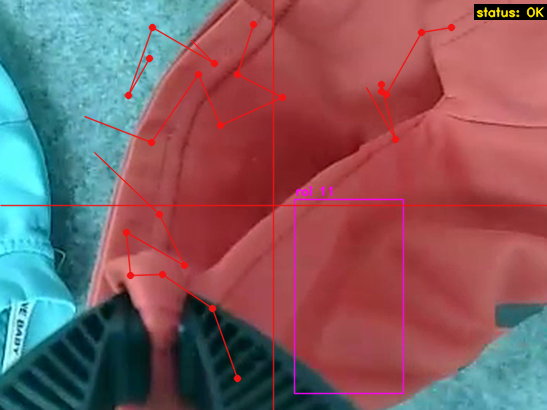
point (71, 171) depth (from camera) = 0.286 m.
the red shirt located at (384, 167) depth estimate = 0.250 m.
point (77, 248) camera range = 0.286 m.
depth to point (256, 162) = 0.252 m.
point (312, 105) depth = 0.264 m.
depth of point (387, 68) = 0.267 m.
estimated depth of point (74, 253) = 0.285 m.
